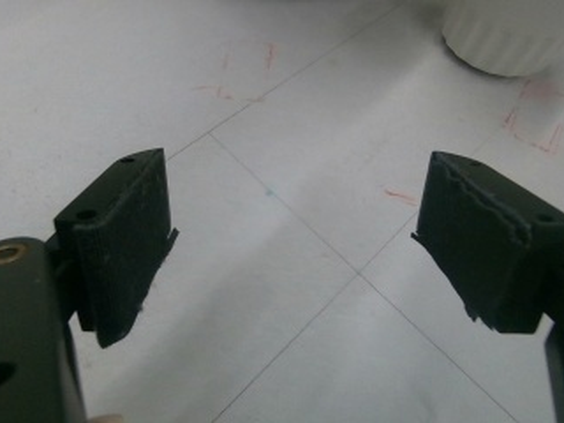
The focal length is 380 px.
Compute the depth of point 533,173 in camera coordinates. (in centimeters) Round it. about 18 centimeters
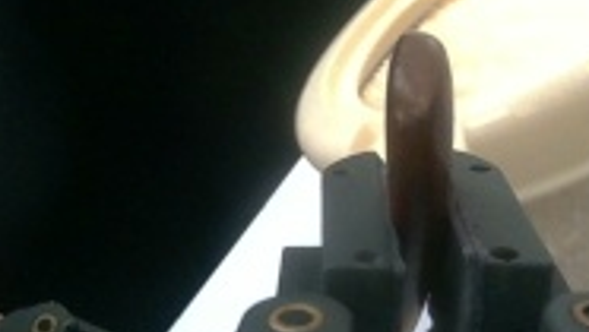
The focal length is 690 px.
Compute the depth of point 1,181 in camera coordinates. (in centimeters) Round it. about 115 centimeters
